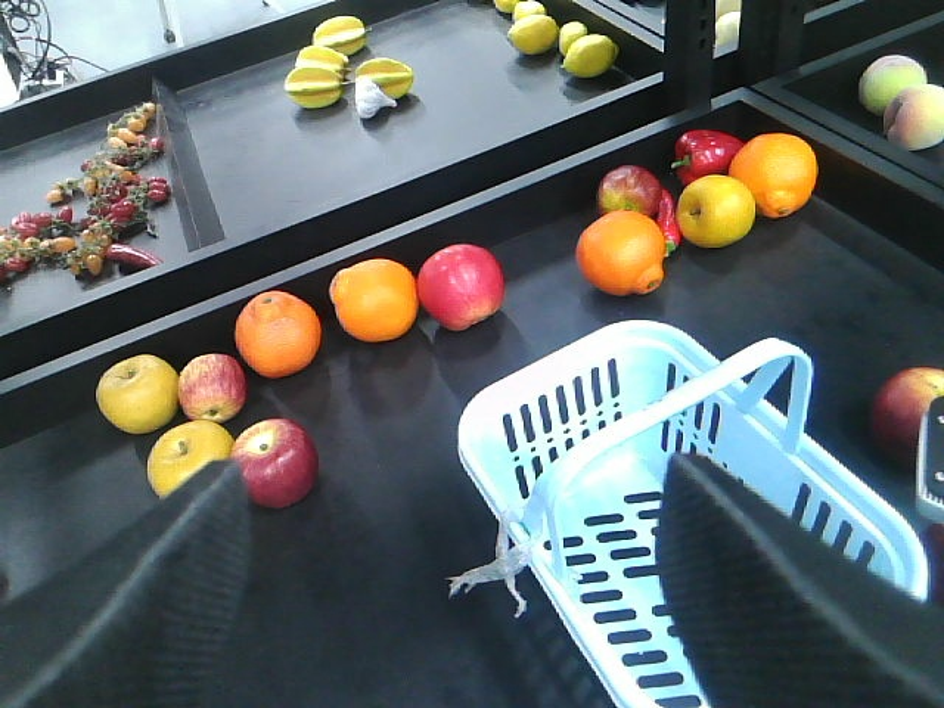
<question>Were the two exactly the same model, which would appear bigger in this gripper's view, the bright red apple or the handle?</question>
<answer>the handle</answer>
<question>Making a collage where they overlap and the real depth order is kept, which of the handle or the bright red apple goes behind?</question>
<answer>the bright red apple</answer>
